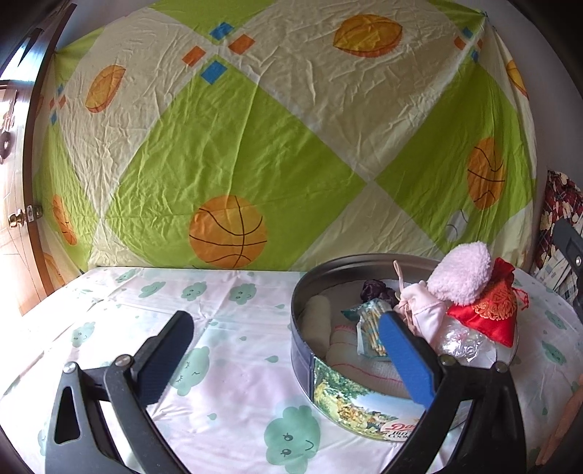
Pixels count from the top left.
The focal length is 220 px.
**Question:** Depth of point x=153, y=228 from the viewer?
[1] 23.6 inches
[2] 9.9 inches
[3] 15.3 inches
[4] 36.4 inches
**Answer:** 3

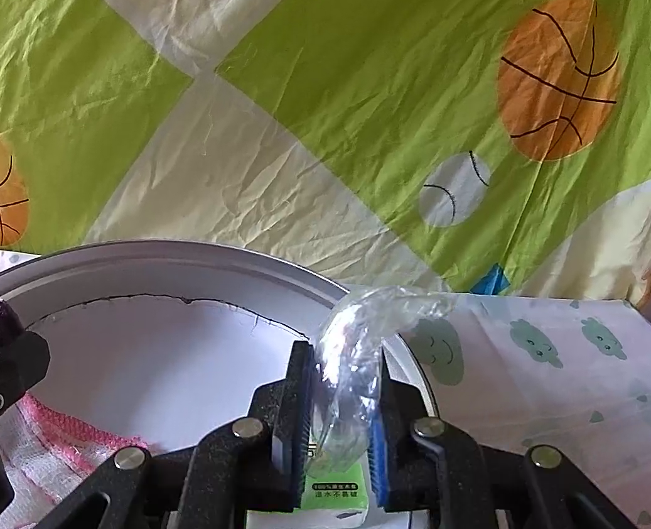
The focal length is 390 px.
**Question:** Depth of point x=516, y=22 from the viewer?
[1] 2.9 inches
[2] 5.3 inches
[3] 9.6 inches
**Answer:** 3

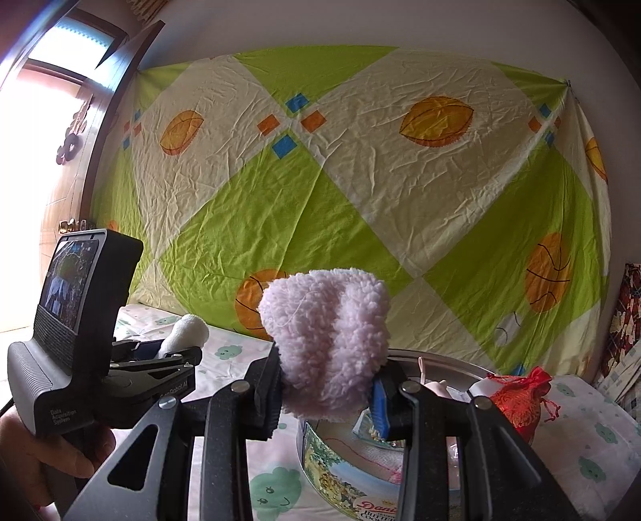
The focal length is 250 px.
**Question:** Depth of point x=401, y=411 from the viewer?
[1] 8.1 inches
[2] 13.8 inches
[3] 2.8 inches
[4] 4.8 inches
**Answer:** 3

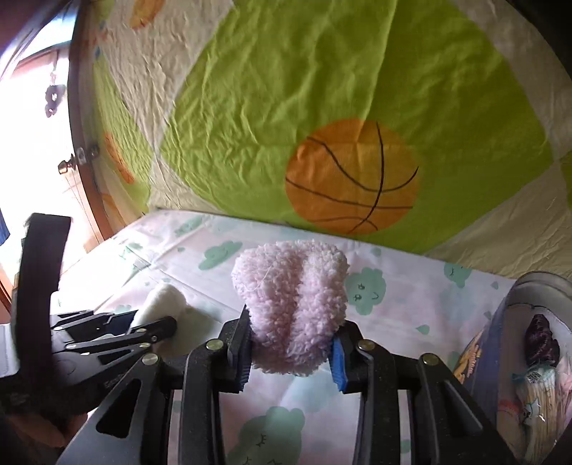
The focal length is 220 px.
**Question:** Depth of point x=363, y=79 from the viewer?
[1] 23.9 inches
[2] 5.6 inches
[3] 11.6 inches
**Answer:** 2

